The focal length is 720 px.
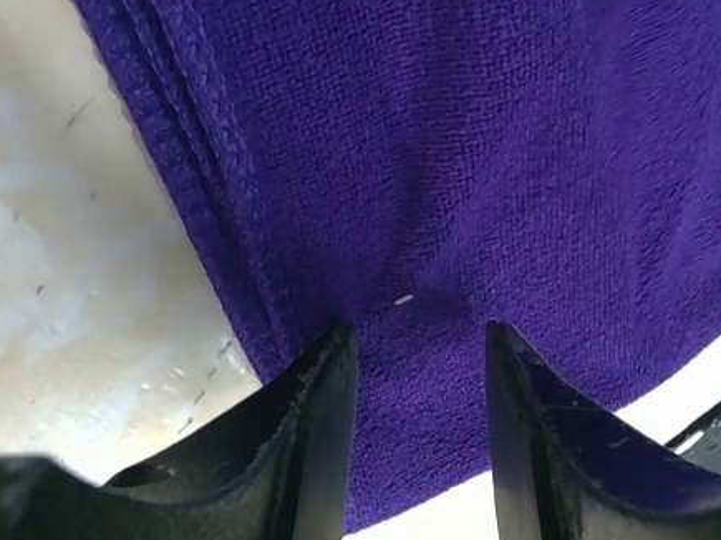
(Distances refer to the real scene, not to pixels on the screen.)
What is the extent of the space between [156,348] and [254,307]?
0.068 ft

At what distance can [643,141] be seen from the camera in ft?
0.517

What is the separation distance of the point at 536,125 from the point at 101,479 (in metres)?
0.112

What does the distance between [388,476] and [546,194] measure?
0.076 m

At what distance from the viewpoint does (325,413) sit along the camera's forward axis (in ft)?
0.347

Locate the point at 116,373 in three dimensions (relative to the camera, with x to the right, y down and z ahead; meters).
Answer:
(-0.045, 0.019, 0.138)

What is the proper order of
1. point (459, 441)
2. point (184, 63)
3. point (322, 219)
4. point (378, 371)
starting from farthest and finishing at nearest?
point (459, 441), point (378, 371), point (322, 219), point (184, 63)

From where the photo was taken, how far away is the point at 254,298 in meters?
0.134

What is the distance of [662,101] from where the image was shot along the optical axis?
15.4cm

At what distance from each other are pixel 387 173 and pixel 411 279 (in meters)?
0.025

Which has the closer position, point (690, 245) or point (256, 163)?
point (256, 163)

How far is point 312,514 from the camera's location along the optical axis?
3.54 inches

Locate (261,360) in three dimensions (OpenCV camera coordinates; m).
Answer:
(-0.019, 0.017, 0.141)

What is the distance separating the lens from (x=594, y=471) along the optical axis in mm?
74

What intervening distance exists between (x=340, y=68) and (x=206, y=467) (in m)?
0.069

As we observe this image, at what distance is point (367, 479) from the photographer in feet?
0.551

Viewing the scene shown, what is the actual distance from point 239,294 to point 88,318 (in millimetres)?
26

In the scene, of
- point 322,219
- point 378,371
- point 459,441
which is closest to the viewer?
point 322,219

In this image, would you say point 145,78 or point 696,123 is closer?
point 145,78

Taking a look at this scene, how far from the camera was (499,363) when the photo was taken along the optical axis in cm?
12.2

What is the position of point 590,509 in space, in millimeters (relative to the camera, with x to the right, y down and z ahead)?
(19, 20, 59)

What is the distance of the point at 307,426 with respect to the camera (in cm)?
9.3
